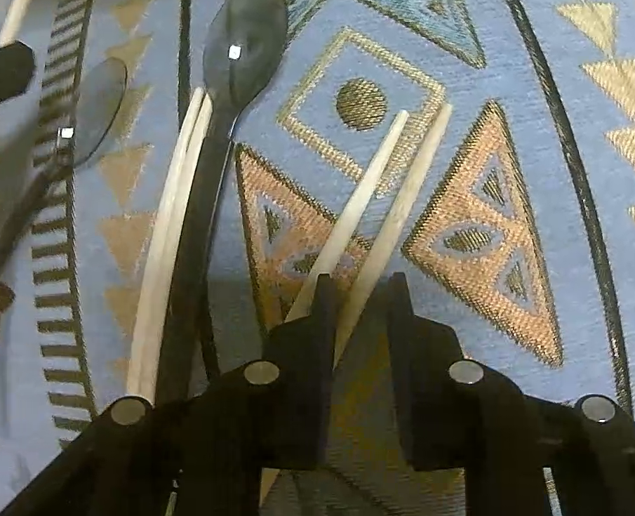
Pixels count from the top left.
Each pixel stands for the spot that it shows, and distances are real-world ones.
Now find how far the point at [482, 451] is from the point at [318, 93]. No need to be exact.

123 millimeters.

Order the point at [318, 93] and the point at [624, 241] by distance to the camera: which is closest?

The point at [624, 241].

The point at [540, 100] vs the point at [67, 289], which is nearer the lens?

The point at [540, 100].

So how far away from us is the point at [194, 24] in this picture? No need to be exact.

159 millimeters.

